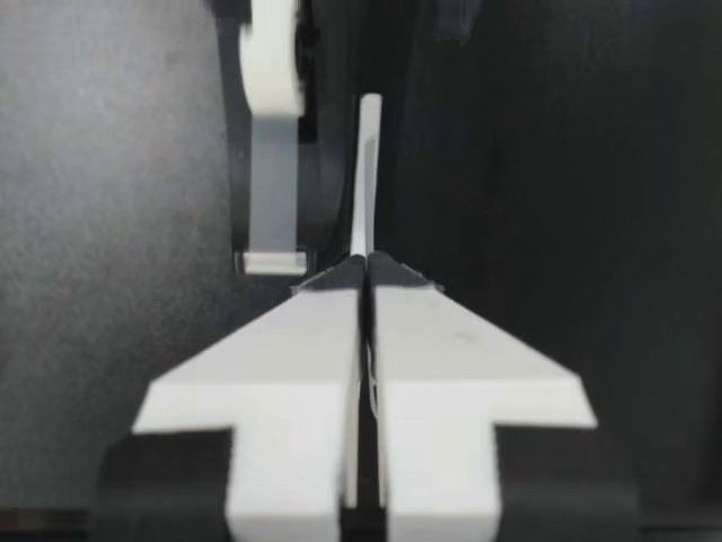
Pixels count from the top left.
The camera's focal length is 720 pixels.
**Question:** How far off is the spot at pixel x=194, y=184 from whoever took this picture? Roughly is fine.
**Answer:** 35 cm

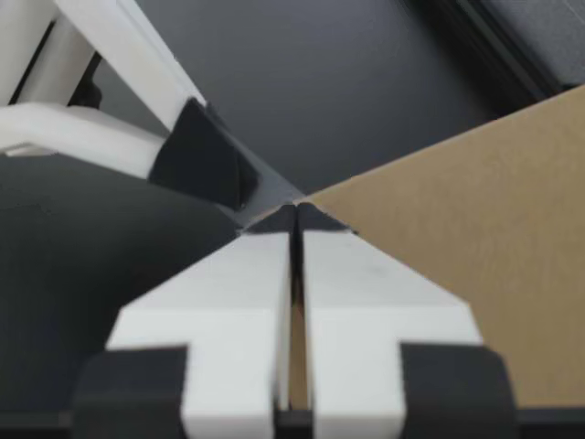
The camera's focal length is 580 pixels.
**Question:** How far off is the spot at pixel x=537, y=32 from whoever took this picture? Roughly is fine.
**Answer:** 37 cm

